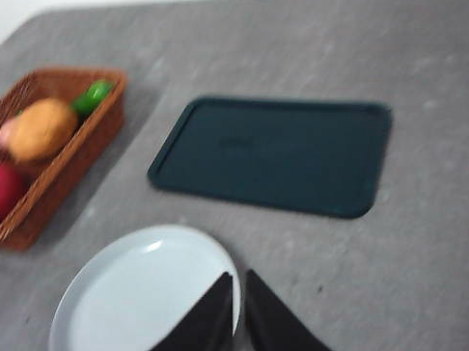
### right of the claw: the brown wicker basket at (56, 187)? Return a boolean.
false

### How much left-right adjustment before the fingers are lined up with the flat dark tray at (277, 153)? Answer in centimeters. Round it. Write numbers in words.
five centimetres right

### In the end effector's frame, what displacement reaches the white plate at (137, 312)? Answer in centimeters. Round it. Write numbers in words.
ten centimetres left / twenty centimetres down / twenty-four centimetres forward

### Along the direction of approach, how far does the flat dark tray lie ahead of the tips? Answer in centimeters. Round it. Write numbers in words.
thirty-seven centimetres

